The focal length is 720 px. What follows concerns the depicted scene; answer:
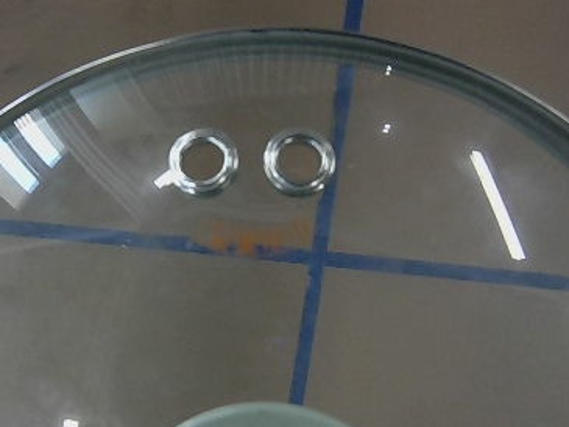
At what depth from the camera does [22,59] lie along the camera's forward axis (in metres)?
0.423

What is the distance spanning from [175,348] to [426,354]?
0.164 metres

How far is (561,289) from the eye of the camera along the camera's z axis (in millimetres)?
422

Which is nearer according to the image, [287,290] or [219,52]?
[219,52]

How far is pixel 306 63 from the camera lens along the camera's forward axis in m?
0.206

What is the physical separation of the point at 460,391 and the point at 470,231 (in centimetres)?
10.8

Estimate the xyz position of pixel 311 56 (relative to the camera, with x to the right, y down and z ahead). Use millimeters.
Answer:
(7, -43, 205)

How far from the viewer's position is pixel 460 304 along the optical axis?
44.2cm

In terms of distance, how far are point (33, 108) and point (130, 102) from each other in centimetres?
2.7

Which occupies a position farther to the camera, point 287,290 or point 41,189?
point 287,290

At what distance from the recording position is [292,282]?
445mm

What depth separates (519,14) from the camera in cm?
45.4

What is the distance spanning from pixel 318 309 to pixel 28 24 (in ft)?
0.805

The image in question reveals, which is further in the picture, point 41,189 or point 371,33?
point 371,33

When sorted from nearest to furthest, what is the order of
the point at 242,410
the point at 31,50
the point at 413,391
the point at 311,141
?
the point at 242,410
the point at 311,141
the point at 31,50
the point at 413,391

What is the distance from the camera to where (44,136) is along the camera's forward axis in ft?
0.664

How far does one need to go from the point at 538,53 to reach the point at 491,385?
0.202 meters

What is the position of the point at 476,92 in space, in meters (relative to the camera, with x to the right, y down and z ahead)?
(0.052, -0.033, 0.208)

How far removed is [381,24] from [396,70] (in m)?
0.253

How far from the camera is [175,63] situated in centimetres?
20.1

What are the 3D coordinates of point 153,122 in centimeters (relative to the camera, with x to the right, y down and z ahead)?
(-3.9, -2.7, 21.5)

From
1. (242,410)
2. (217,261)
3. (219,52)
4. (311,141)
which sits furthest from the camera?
(217,261)

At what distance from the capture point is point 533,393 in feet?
1.434
